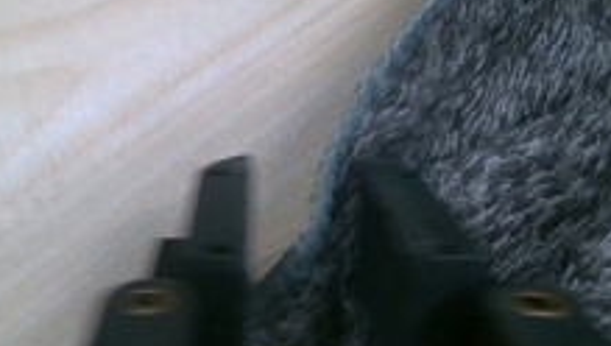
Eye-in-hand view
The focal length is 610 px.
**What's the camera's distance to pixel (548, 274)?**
4.4 inches.

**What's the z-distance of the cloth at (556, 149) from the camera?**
4.8 inches.

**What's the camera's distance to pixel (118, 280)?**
4.6 inches.

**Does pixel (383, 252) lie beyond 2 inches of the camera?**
Yes.

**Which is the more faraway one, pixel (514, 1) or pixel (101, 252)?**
Pixel (514, 1).

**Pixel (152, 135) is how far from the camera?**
5.1 inches.

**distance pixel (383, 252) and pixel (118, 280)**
2.3 inches.

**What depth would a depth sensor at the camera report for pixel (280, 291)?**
3.7 inches.

